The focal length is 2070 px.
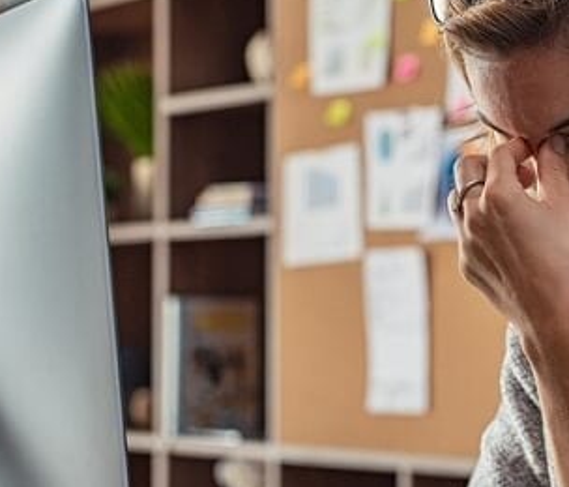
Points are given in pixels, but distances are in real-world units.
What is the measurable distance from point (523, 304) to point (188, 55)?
2962 mm

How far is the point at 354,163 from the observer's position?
373cm

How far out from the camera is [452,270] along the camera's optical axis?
3.43 meters

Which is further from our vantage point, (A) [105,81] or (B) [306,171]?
(A) [105,81]

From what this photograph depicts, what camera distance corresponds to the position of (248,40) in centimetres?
452

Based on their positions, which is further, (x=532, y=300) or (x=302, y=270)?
(x=302, y=270)

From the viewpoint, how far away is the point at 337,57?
378 centimetres

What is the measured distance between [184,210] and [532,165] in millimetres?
2817

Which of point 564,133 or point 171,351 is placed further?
point 171,351

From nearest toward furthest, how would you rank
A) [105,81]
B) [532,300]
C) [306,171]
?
[532,300]
[306,171]
[105,81]

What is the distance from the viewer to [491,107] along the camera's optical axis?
1.68m

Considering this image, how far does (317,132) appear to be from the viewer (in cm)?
386

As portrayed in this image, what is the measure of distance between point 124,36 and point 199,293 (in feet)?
3.05

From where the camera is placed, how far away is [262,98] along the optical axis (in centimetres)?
406

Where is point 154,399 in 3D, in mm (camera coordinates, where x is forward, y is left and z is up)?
(4479, 280, -337)

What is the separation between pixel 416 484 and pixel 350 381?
0.82 feet

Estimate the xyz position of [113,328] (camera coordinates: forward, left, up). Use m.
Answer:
(1.23, 0.10, -0.05)

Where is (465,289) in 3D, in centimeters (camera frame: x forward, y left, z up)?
(340, -30, -8)

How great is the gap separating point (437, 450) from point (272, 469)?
60cm

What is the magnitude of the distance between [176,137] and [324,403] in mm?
878

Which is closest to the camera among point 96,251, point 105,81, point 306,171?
point 96,251

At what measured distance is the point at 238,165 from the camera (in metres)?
4.51

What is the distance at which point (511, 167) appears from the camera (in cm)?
163
